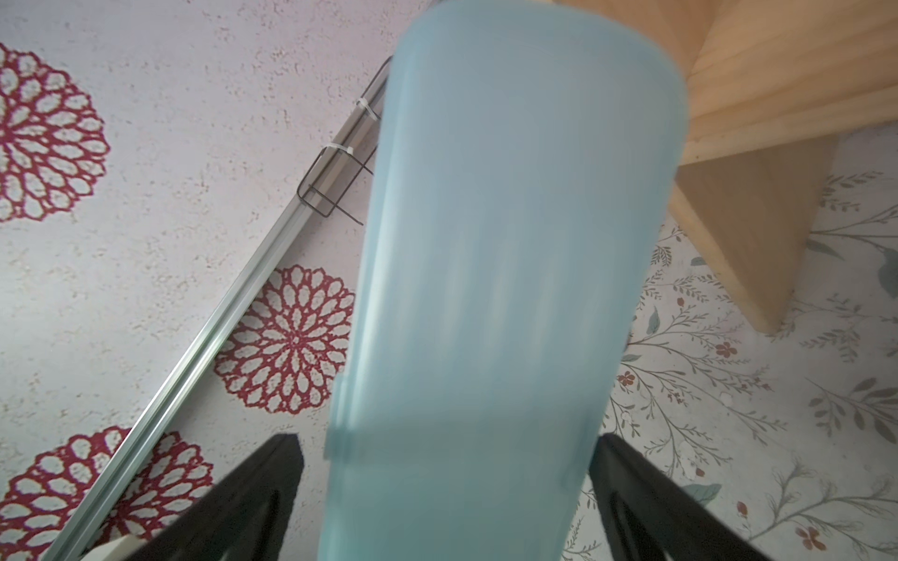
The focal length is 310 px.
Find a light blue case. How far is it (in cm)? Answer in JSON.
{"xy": [534, 129], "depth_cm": 7.6}
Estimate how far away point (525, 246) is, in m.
0.082
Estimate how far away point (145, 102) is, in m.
0.373
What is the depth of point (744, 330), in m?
0.282
